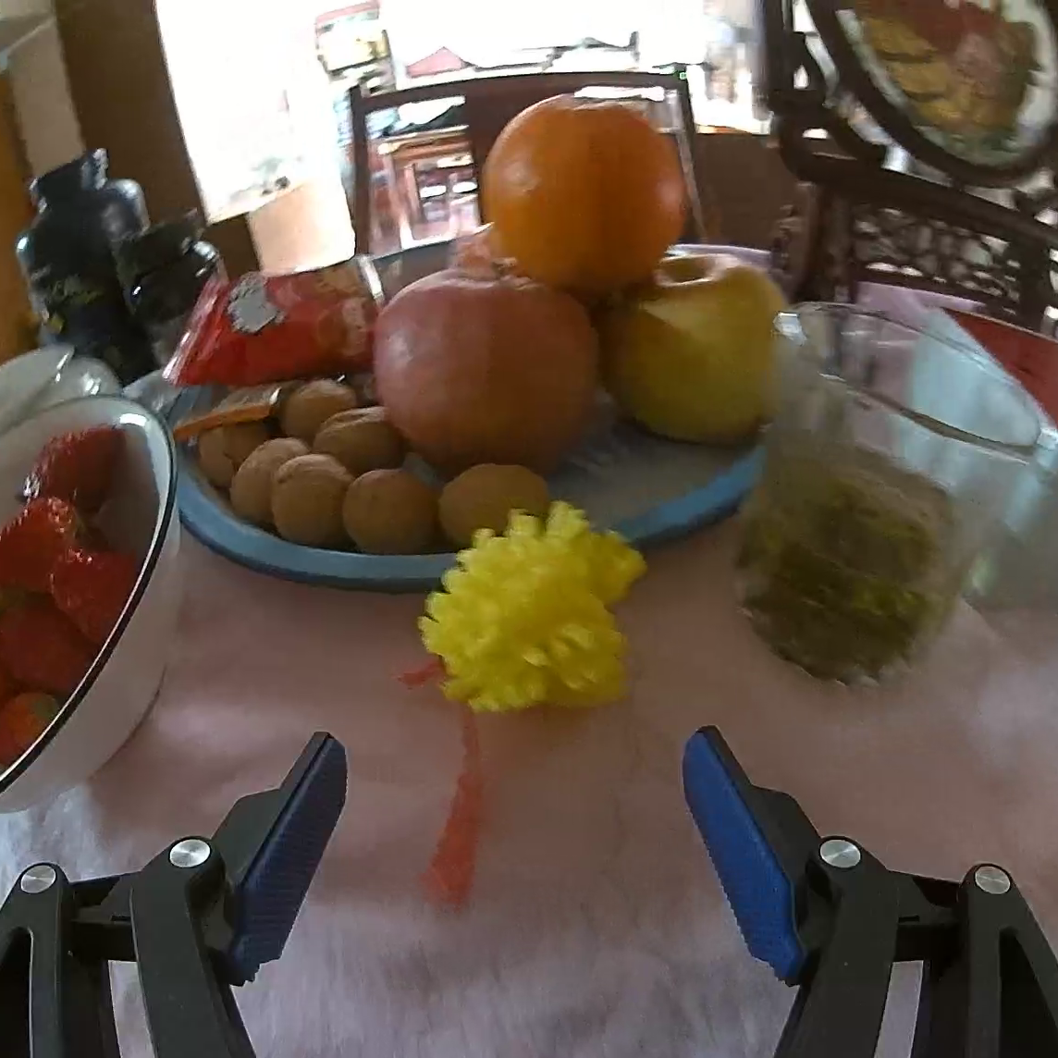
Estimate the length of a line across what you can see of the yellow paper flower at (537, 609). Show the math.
Actual size ≈ 3.6 cm
Edges: (432, 592), (617, 623)
Size in pixels = √((617 - 432)² + (623 - 592)²) = 188 px
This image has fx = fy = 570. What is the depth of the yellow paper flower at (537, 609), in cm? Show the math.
Distance from the camera = focal length × actual size / size in pixels = 570 × 3.6 / 188 = 10.9 cm
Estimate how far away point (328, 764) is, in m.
0.100
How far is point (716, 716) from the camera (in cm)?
13.8
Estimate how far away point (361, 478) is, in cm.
17.3
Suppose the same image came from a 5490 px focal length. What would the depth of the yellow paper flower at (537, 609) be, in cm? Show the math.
Distance from the camera = focal length × actual size / size in pixels = 5490 × 3.6 / 188 = 105.1 cm
